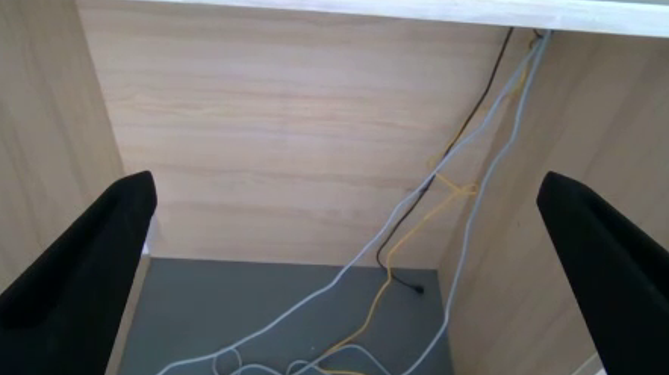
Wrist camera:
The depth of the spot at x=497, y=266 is 969 millimetres.
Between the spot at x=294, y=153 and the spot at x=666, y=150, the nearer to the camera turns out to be the spot at x=666, y=150.
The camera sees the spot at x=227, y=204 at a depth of 1148 millimetres.
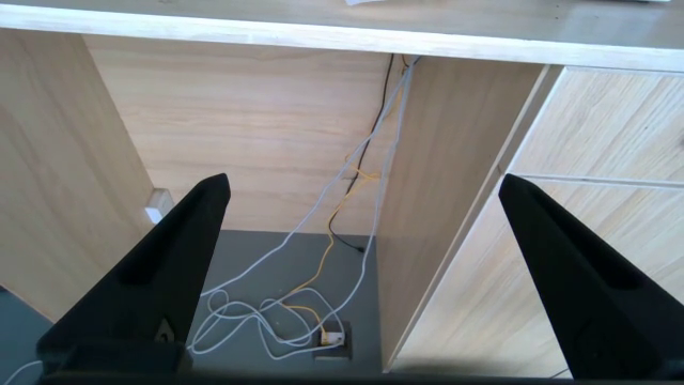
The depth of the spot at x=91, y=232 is 877 millimetres.
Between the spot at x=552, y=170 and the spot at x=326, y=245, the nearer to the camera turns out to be the spot at x=552, y=170.
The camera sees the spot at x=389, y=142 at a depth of 989 millimetres.
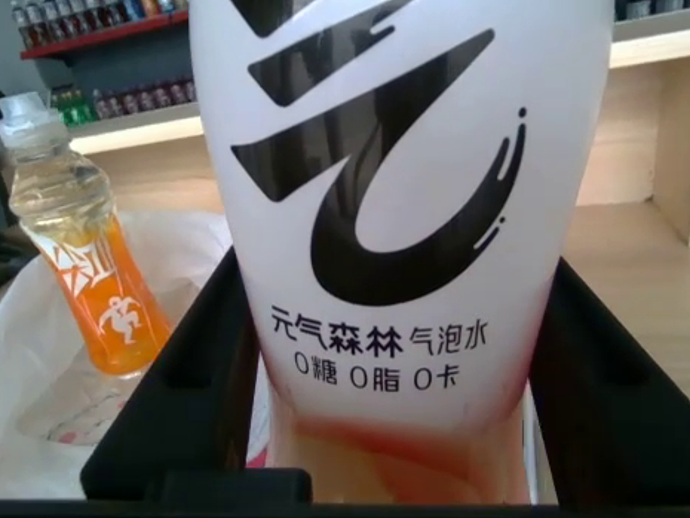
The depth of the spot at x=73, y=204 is 352 millimetres.
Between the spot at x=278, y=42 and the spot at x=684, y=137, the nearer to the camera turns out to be the spot at x=278, y=42.
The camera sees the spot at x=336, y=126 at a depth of 64 millimetres.
